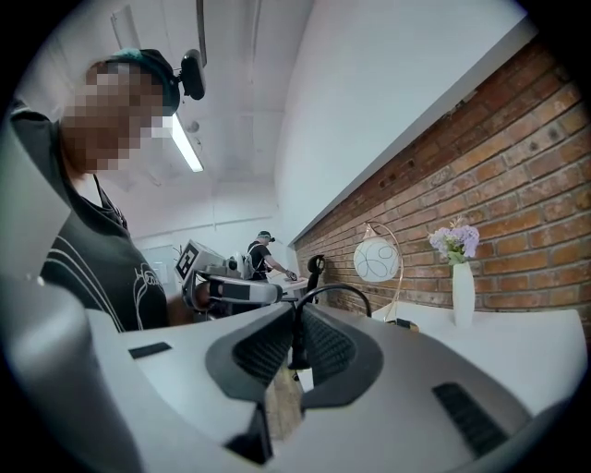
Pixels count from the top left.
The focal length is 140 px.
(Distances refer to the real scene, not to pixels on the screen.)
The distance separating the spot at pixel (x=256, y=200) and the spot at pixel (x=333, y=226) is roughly 2.19 m.
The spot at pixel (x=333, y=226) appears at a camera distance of 1.21 m.
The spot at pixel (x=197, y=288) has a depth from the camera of 0.18 m.
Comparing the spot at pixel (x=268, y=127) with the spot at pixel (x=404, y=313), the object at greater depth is the spot at pixel (x=268, y=127).
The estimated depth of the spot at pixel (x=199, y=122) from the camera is 1.37 m.
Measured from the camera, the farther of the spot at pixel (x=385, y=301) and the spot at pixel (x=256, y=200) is the spot at pixel (x=256, y=200).
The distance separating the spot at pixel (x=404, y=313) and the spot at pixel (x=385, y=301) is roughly 0.23 m.
